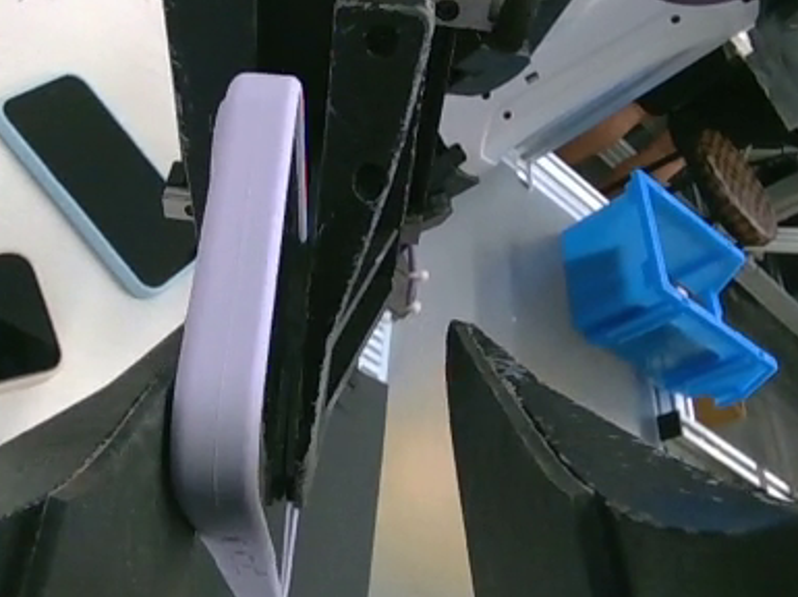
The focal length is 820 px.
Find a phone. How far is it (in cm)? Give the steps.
Pixel: (59, 129)
Endpoints: (29, 92), (179, 275)
Size in pixels = sqrt((179 - 29)^2 + (275 - 92)^2) = 237 px
Real size ≈ 14.6 cm
Depth = focal length * real size / size in pixels = 820 * 14.6 / 237 = 50.5 cm
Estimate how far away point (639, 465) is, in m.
0.083
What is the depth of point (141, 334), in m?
0.488
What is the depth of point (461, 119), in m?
0.510
